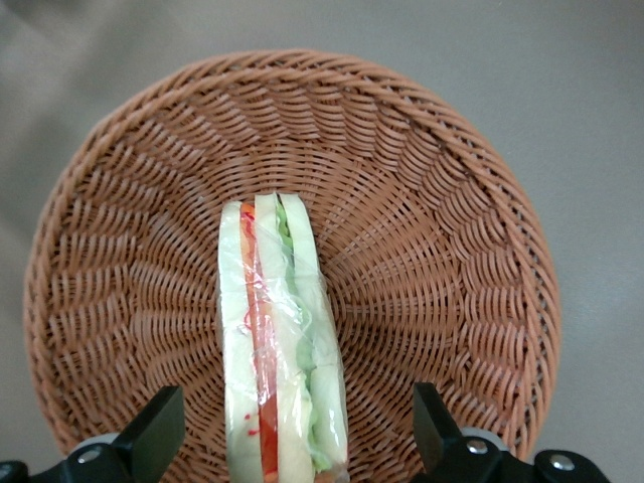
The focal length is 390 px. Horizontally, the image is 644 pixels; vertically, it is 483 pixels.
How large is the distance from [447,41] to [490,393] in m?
0.218

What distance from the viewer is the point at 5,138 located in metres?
0.282

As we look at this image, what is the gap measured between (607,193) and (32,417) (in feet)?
1.405

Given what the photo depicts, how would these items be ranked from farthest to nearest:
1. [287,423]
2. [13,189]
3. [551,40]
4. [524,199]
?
[13,189]
[551,40]
[524,199]
[287,423]

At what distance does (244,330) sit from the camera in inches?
6.75

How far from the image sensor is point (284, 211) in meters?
0.217

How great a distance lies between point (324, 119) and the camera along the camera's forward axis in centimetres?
23.1

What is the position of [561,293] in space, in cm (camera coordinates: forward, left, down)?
(24.9, -15.2, 3.0)

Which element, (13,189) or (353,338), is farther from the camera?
(13,189)

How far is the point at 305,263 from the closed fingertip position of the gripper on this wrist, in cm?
5.7

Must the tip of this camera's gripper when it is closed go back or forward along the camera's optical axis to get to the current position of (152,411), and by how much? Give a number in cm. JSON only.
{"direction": "back", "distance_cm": 3.8}

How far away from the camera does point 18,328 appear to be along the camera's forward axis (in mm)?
286

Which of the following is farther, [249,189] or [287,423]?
[249,189]

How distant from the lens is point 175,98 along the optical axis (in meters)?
0.212

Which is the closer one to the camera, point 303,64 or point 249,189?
point 303,64

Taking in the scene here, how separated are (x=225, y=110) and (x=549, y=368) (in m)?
0.224

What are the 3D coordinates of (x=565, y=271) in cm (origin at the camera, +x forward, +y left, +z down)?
(24.9, -15.4, 1.5)

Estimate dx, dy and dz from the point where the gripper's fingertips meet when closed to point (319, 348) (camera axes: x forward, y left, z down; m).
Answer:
(0.005, -0.010, -0.009)

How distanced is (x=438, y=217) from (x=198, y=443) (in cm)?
21.5

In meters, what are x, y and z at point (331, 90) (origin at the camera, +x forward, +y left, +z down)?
(0.210, -0.004, -0.085)

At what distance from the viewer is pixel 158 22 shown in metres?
0.268

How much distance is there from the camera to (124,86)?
27.2 centimetres

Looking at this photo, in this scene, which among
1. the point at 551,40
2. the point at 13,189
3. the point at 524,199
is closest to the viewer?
the point at 524,199

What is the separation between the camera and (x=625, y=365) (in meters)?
0.248

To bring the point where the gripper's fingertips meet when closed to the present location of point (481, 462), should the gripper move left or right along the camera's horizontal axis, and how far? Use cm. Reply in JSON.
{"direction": "right", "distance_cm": 5.0}

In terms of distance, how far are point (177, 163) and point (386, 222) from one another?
139mm

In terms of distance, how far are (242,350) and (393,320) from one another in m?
0.115
